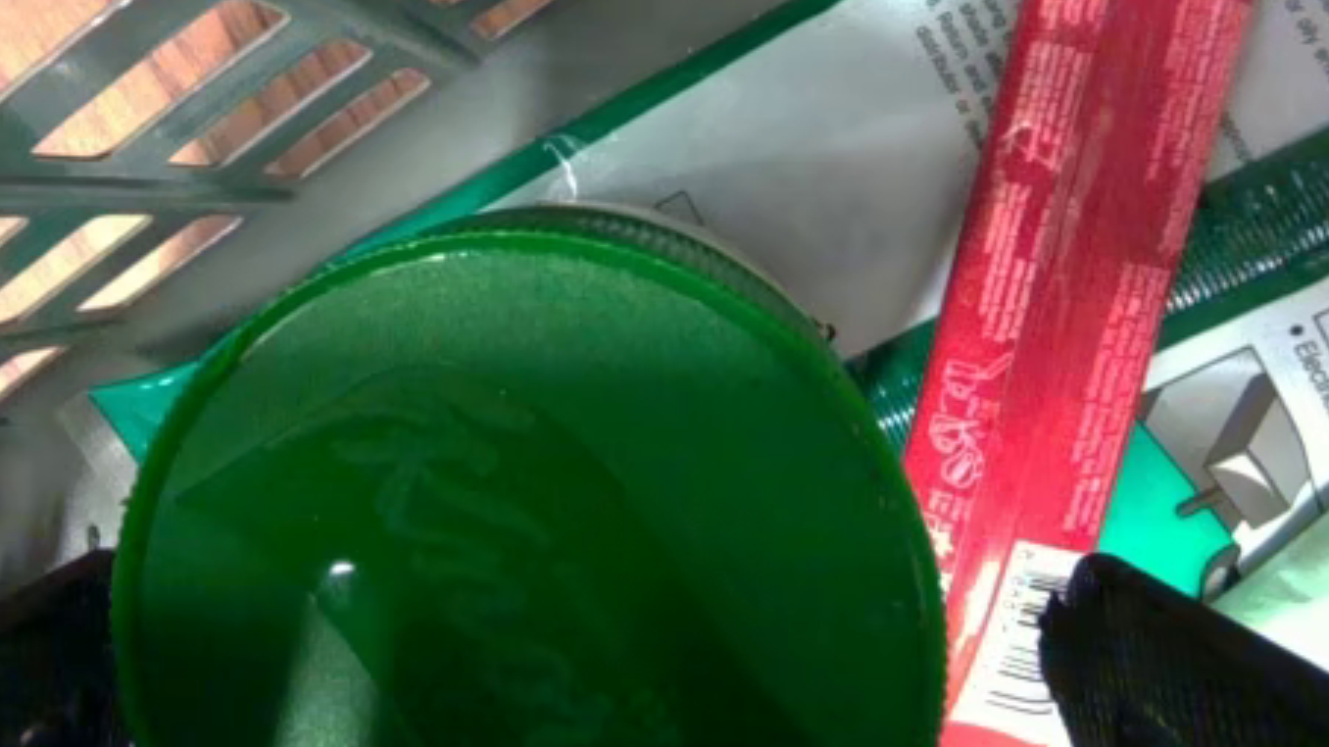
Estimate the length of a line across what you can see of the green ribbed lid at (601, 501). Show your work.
Real span: about 5.9 cm
Edge pixels: (130, 503), (912, 500)
Span in the image = sqrt((912 - 130)^2 + (503 - 500)^2) = 782 px
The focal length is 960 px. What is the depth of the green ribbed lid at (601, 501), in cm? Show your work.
Depth = focal length * real span / span in the image = 960 * 5.9 / 782 = 7.2 cm
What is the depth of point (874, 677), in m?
0.070
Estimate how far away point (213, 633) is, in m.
0.074
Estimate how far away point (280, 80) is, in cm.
12.5
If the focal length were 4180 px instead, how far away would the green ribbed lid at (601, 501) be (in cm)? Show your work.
Depth = focal length * real span / span in the image = 4180 * 5.9 / 782 = 31.5 cm
